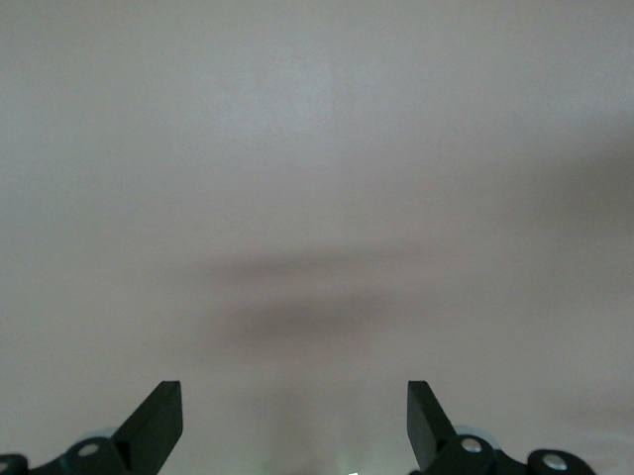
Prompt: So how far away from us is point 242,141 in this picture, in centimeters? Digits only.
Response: 53.9

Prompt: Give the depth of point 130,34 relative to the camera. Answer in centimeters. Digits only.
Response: 50.4

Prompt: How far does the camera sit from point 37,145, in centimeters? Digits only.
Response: 53.0

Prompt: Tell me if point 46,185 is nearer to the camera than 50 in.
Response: yes

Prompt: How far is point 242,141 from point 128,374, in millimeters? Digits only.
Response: 411

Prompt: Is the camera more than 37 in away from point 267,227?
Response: no

